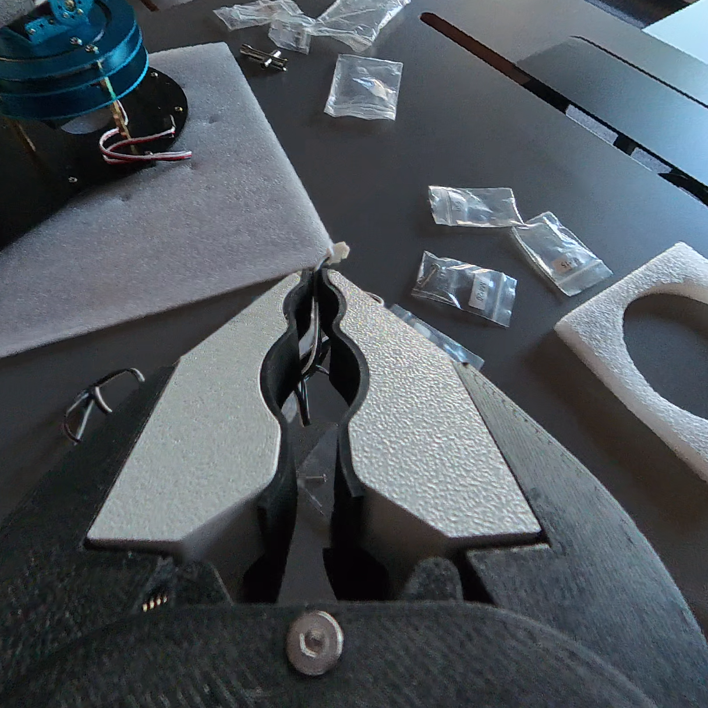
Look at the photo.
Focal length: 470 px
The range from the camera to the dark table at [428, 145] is 37.1 cm.
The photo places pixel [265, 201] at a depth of 32.4 cm.
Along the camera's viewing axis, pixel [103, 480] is 7.1 cm out.
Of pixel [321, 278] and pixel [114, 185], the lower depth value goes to pixel [321, 278].
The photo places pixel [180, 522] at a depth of 6.7 cm.
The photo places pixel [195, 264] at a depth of 29.5 cm.
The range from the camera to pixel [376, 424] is 8.4 cm.
